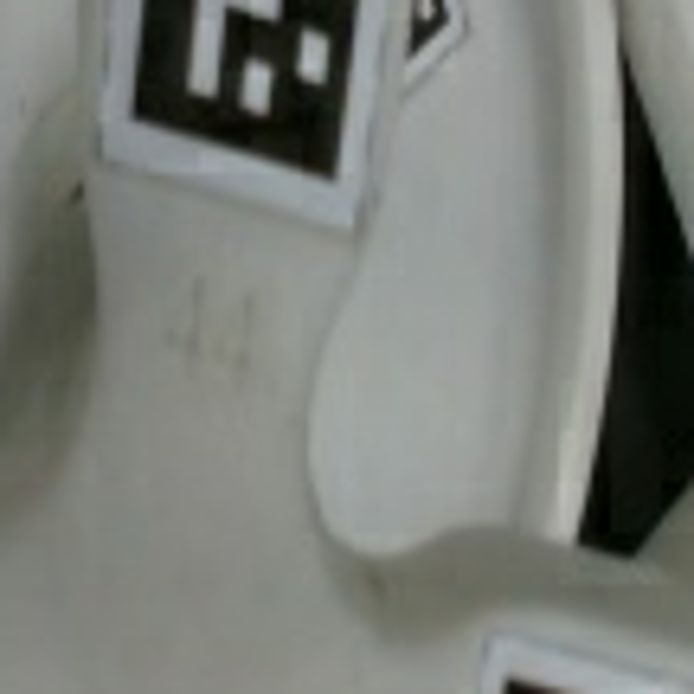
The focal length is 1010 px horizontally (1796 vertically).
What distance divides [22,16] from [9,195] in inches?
0.78

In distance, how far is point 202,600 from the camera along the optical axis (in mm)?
98

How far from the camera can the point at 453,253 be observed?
0.716ft

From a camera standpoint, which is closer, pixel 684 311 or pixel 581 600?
pixel 581 600

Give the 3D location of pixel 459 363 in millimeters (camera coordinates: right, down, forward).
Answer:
(24, 2, 224)

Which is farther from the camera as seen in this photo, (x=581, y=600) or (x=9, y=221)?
(x=9, y=221)

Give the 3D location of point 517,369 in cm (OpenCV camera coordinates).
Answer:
(3.7, 0.3, 22.6)

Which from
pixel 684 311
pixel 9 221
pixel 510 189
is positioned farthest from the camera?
pixel 684 311

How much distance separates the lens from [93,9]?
0.086 m

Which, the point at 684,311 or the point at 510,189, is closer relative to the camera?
the point at 510,189

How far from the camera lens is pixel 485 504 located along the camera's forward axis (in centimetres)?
23.1

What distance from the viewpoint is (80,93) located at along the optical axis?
0.286 feet

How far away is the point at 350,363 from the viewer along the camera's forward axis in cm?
21.7

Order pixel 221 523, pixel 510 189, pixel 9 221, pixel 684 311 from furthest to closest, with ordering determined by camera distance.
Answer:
1. pixel 684 311
2. pixel 510 189
3. pixel 9 221
4. pixel 221 523

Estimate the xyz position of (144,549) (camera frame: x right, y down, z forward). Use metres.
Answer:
(-0.019, 0.011, 0.096)

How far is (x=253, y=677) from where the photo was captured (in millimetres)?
101

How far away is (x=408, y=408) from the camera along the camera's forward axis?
0.730 feet

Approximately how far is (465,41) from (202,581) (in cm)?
12.8

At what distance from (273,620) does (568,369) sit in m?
0.132

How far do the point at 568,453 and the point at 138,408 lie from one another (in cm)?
14.6

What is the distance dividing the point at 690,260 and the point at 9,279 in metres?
0.150

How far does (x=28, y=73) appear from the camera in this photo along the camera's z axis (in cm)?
18.9
